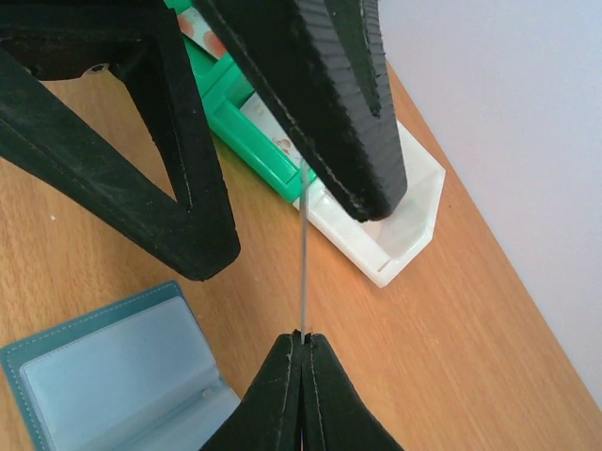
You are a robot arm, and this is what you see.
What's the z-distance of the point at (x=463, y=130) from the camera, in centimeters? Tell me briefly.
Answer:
In this image, the depth of the point at (x=463, y=130) is roughly 66.3 cm.
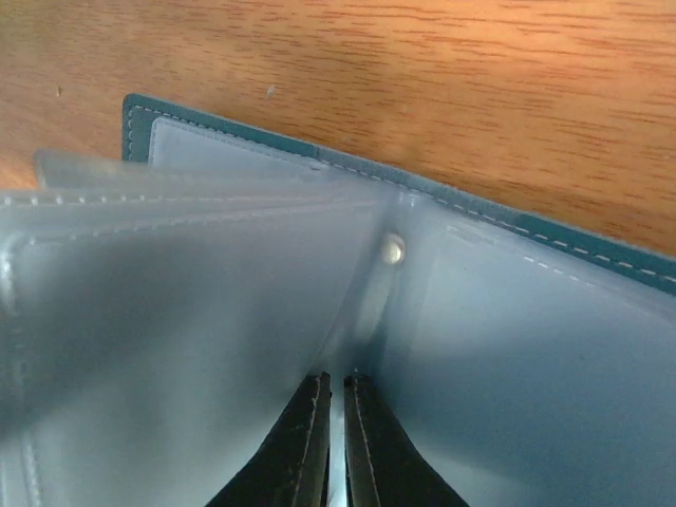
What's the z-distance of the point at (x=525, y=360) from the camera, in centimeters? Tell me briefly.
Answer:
In this image, the depth of the point at (x=525, y=360) is roughly 7.0 cm.
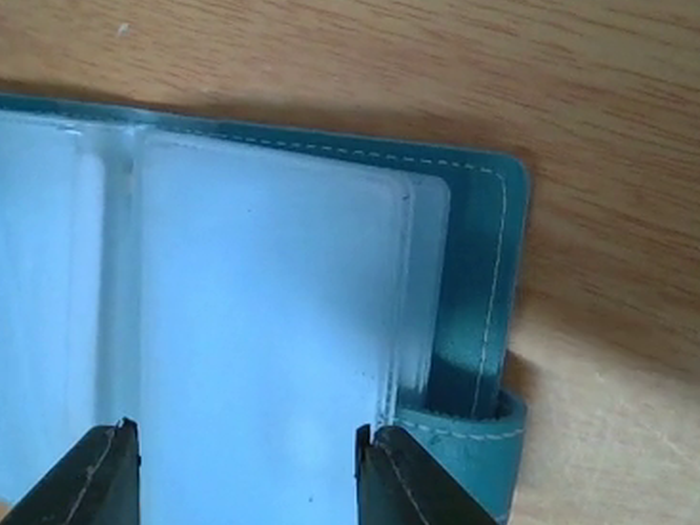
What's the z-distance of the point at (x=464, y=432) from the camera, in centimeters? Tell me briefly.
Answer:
In this image, the depth of the point at (x=464, y=432) is roughly 13.0 cm.
